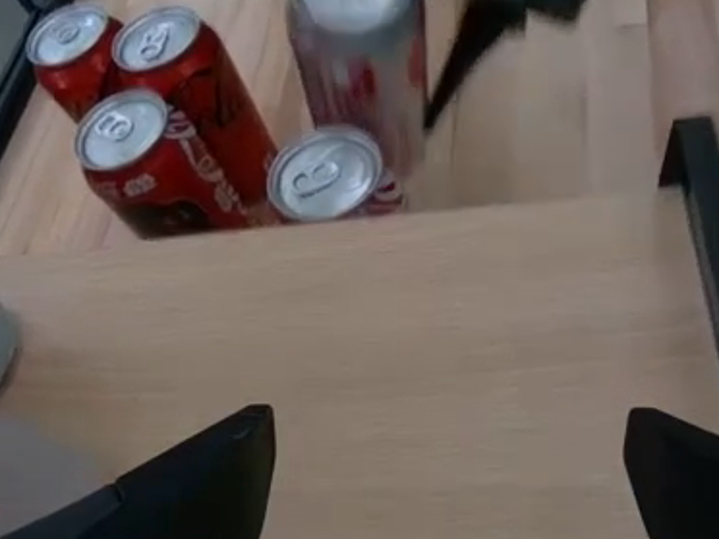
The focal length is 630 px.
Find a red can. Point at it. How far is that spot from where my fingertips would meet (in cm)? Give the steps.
Where the fingertips would meet: pixel (456, 439), depth ≈ 11.0 cm
Red can: pixel (70, 41), depth ≈ 37.3 cm
Forward = object depth - fingertip depth = 37.3 - 11.0 = 26.3 cm
Right of the fingertips ≈ -20.8 cm
Down from the fingertips ≈ -19.3 cm
Total distance = sqrt(forward^2 + right^2 + down^2) = sqrt(26.3^2 + (-20.8)^2 + (-19.3)^2) = 38.7 cm
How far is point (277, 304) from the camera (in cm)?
23.1
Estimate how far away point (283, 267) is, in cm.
23.8
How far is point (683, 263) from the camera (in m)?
0.21
